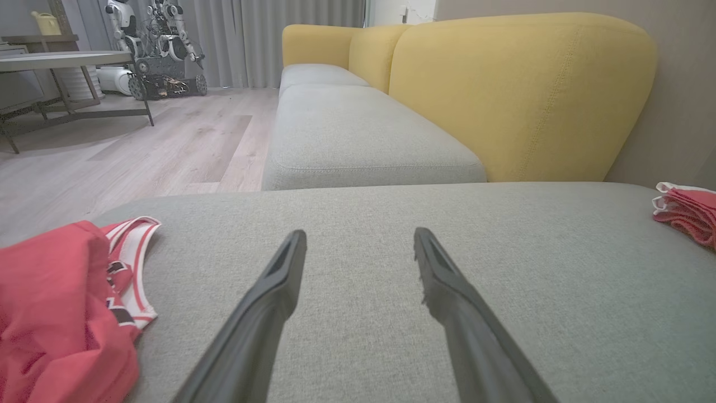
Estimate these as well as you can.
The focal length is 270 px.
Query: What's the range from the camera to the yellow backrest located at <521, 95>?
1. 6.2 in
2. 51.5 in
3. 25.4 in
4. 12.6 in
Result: 3. 25.4 in
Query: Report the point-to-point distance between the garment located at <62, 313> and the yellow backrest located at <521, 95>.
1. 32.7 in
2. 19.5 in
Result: 1. 32.7 in
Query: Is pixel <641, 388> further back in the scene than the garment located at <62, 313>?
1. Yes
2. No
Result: 1. Yes
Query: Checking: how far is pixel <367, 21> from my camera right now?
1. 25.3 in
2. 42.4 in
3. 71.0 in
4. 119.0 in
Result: 4. 119.0 in
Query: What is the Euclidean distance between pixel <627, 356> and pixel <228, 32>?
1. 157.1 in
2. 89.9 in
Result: 1. 157.1 in
